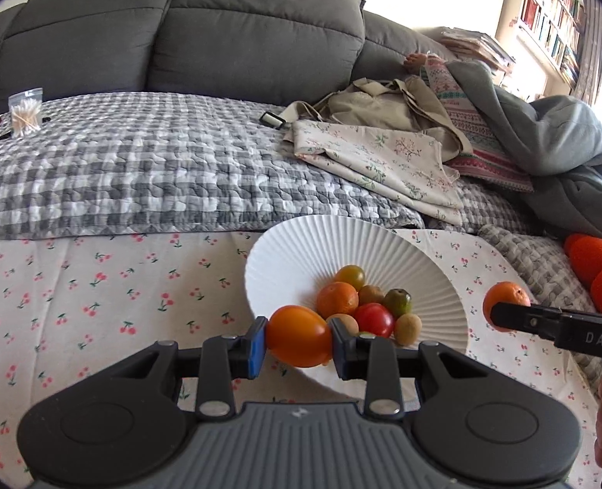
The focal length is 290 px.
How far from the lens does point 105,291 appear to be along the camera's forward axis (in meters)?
0.217

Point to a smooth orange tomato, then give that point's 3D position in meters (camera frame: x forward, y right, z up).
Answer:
[296,336], at (0.130, -0.002, -0.042)

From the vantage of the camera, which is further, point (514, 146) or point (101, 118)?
point (514, 146)

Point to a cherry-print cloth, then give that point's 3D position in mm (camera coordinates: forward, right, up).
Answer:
[109, 289], at (220, -175, -39)

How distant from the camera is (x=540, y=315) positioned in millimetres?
136

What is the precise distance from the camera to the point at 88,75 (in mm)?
504

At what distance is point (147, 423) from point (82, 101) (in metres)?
0.739

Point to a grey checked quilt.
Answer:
(147,168)

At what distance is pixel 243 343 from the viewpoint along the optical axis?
104 millimetres

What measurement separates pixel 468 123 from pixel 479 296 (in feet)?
1.493

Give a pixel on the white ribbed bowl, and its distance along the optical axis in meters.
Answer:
(303, 258), 0.283 meters

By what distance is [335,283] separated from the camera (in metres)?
0.253

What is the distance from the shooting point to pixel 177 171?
304mm

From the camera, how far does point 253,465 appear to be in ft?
0.138

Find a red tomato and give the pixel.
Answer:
(374, 320)

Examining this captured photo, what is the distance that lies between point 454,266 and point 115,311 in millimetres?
413

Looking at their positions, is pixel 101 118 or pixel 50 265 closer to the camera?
pixel 50 265

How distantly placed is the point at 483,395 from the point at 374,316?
0.581 ft

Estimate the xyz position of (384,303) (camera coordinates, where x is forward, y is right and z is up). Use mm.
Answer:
(249, 75, -53)

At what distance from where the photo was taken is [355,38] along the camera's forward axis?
2.311ft

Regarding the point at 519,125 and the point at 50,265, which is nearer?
the point at 50,265

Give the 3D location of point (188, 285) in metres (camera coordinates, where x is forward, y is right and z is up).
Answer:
(0.249, -0.103, -0.037)
